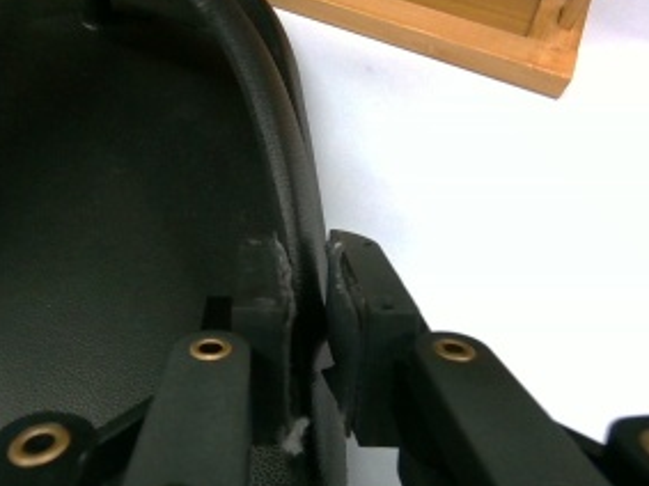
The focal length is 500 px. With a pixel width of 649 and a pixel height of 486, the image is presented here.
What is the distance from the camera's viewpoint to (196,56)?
172mm

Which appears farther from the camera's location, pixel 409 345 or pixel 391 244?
pixel 391 244

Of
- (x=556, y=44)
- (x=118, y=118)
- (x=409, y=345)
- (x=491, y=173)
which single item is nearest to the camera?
(x=409, y=345)

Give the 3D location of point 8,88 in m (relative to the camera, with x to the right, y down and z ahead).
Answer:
(-0.112, -0.055, 0.163)

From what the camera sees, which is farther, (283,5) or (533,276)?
(283,5)

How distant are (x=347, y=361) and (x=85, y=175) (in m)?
0.116

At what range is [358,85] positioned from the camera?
203 millimetres

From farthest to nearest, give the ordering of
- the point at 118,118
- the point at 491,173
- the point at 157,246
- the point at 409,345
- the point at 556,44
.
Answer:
the point at 556,44 → the point at 491,173 → the point at 118,118 → the point at 157,246 → the point at 409,345

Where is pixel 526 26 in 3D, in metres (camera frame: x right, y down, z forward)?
(0.087, -0.095, 0.229)

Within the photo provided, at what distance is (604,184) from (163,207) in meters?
0.153

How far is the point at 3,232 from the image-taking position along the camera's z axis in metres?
0.139

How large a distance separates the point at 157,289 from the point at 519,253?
0.371 feet

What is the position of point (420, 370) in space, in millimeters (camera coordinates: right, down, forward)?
(12, 17, 69)

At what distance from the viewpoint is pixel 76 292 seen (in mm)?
127

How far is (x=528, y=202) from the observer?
18.0 centimetres

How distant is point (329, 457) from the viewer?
0.087 m

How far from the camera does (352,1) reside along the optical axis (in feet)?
0.724

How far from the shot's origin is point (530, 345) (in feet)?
0.492

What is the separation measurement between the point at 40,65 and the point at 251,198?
9.7 cm

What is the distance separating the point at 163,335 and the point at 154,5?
0.430ft

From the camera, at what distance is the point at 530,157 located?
0.192 metres

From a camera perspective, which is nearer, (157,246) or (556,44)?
(157,246)

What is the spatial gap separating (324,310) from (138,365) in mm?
54
